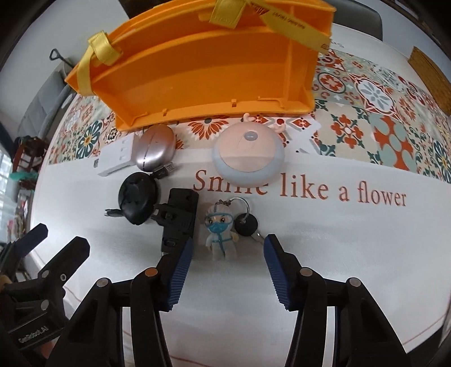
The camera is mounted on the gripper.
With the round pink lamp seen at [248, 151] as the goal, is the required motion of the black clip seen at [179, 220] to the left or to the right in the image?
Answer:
Right
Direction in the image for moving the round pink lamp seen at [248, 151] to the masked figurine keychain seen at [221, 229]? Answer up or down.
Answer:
Down
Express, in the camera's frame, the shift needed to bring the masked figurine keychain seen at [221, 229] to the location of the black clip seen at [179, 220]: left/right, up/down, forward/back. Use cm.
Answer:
4.1 cm left, 0.5 cm up and 1.1 cm forward
